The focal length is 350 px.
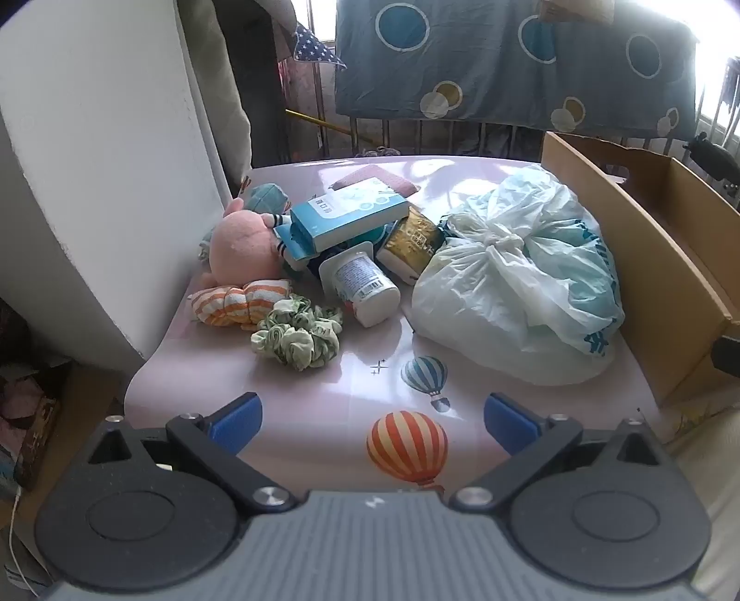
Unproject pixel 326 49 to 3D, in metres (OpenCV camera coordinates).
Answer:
(-0.130, -0.748, 0.756)

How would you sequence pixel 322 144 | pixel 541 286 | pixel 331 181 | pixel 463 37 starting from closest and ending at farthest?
pixel 541 286 < pixel 331 181 < pixel 463 37 < pixel 322 144

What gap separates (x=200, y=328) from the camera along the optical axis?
0.355 metres

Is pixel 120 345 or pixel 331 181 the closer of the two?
pixel 120 345

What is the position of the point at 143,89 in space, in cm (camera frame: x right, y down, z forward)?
(-27.2, -26.9, 27.7)

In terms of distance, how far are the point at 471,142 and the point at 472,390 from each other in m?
1.511

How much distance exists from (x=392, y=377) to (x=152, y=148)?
0.384 m

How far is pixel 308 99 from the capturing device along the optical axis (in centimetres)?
139.2

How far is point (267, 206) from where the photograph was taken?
454 mm

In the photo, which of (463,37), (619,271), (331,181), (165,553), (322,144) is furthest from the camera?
(322,144)

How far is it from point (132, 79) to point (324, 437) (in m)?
0.436

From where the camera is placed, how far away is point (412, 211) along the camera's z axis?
37.5cm

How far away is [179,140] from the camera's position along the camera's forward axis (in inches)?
14.71

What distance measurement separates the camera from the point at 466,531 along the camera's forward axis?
0.166ft

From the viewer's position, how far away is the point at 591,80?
3.292 ft

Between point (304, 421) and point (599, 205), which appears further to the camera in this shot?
point (599, 205)

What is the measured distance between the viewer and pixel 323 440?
259 mm

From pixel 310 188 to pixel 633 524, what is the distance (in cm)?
59.3

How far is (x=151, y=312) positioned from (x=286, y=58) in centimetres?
76.0

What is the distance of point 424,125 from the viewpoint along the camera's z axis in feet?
4.664

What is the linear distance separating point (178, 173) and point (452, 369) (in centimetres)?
41.7

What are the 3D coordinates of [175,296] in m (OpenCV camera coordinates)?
(-0.257, -0.026, 0.399)

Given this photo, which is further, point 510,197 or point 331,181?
point 331,181
